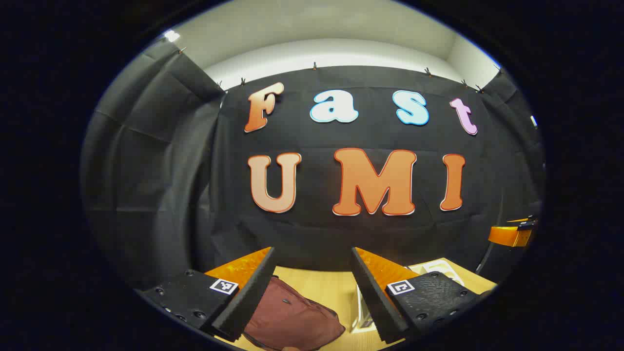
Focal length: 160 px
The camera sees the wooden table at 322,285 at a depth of 23 in.
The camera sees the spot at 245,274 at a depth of 3 in.
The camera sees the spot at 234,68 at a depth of 39 in.
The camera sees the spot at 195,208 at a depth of 28 in.
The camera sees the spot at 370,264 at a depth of 4 in.
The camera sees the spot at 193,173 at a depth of 28 in.
